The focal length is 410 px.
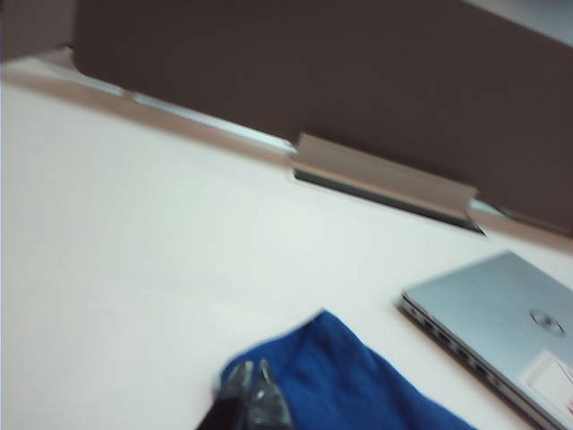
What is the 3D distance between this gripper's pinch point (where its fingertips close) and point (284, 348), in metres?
0.236

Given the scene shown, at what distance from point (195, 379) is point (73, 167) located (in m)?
0.332

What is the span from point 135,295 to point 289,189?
0.358 m

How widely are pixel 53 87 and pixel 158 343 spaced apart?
2.019 ft

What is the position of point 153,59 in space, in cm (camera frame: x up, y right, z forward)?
(28.7, -25.8, 74.9)

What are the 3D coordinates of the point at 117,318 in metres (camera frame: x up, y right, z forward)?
(-0.078, -0.135, 0.312)

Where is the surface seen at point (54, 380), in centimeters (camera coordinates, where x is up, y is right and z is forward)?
(-10.2, -14.9, 25.3)

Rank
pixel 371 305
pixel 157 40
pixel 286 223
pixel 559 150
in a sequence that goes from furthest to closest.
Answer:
pixel 559 150
pixel 157 40
pixel 286 223
pixel 371 305

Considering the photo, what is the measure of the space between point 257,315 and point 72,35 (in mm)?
665

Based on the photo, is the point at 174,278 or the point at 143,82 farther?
the point at 143,82

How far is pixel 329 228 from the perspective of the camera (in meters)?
0.574

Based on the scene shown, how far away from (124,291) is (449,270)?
439mm

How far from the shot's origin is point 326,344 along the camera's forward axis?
1.092ft

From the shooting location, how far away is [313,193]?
67.5 cm

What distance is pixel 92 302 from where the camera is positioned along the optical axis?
31.7 cm

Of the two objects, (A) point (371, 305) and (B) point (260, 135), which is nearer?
(A) point (371, 305)

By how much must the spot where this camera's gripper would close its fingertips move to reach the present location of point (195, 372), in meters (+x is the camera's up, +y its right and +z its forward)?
(-0.074, -0.061, 0.197)

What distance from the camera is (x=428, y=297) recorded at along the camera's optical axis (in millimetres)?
452

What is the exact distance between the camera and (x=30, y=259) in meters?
0.336

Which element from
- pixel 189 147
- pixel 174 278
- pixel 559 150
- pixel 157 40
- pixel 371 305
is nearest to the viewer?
pixel 174 278

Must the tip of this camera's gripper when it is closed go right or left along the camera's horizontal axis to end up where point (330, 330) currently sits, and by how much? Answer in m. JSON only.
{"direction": "right", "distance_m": 0.040}

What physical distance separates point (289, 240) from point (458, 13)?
0.500 metres

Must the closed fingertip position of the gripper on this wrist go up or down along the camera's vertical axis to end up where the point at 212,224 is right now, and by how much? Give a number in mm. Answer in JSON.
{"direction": "up", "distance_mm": 28}

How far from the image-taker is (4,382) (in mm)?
241

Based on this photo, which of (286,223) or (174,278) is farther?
(286,223)

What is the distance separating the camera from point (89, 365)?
0.887 feet

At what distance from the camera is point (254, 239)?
1.578ft
